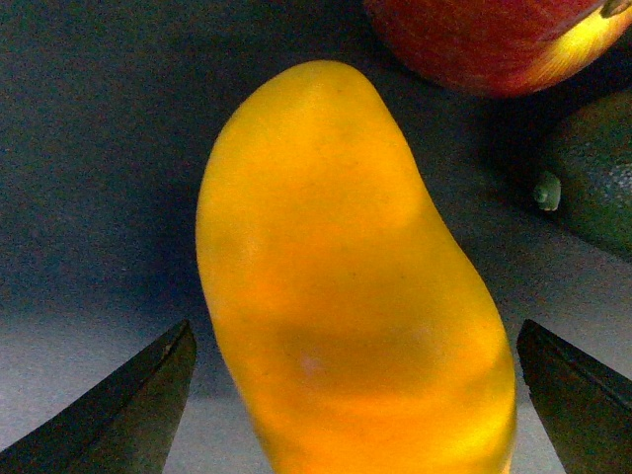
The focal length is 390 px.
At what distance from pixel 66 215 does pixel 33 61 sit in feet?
0.176

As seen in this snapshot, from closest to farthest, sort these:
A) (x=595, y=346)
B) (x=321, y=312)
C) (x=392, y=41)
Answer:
1. (x=321, y=312)
2. (x=392, y=41)
3. (x=595, y=346)

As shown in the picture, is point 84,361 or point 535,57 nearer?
point 535,57

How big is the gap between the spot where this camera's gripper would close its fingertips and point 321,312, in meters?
0.031

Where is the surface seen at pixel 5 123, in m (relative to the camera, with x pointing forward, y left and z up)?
(0.132, 0.105, 0.040)

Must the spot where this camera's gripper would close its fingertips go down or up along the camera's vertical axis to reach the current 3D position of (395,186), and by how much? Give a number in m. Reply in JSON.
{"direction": "up", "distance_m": 0.033}

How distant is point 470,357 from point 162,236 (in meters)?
0.101

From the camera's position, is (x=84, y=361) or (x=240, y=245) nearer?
(x=240, y=245)

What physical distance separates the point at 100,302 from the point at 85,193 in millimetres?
37

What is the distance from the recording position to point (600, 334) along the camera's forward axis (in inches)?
4.81

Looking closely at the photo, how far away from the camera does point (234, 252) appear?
77 millimetres

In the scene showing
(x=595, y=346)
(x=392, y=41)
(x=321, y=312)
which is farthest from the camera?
(x=595, y=346)

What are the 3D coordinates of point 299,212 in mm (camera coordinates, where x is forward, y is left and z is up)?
(74, 3, 5)

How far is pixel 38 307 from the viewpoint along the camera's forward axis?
0.426 feet

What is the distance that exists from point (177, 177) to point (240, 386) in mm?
77

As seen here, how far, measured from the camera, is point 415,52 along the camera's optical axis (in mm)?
91

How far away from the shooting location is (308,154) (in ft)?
0.246

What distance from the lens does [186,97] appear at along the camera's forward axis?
0.132m

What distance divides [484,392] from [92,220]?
12.6cm

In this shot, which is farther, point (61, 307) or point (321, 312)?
point (61, 307)

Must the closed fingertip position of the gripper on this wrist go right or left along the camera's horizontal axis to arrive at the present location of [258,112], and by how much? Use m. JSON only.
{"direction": "left", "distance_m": 0.020}

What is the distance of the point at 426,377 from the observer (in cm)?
6.9

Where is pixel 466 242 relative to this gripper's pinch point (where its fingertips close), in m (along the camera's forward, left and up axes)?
(0.025, -0.040, 0.022)

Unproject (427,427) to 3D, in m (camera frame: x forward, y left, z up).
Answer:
(0.069, -0.020, -0.033)

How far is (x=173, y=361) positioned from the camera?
8.5 centimetres

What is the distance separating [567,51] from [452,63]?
2.4 cm

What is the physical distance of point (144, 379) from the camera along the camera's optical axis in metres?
0.076
